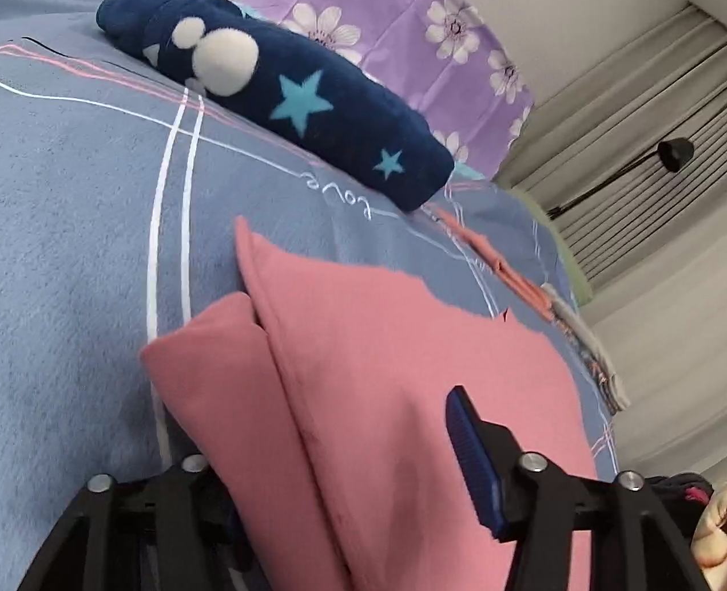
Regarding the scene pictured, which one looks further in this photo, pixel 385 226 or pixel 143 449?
pixel 385 226

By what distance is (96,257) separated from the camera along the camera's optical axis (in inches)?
3.59

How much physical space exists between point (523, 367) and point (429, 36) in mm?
1003

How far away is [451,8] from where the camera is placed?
0.798 metres

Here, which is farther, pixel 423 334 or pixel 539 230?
pixel 539 230

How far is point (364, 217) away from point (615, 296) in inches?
51.94

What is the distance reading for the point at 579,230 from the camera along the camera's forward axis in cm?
125.4

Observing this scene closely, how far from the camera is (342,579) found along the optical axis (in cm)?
7.6

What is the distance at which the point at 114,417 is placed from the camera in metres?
0.072

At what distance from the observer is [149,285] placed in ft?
0.335

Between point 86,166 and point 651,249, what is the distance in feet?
5.136

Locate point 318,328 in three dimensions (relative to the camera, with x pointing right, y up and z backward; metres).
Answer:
(-0.017, -0.012, -0.133)

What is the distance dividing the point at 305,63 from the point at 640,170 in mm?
1500

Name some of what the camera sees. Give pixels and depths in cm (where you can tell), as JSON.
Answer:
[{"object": "pale patterned cloth", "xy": [587, 351], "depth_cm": 58.1}, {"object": "purple floral pillow", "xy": [399, 0]}, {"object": "blue striped bedspread", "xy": [39, 275]}, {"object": "pink garment", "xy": [399, 390], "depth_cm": 14.4}, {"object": "folded orange cloth", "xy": [490, 252], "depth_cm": 46.3}]

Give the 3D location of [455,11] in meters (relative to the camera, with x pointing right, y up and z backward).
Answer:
(0.286, 0.899, -0.809)

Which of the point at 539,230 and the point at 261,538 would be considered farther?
the point at 539,230

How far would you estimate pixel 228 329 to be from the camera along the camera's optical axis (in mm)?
105

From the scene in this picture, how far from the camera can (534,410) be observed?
0.242 meters
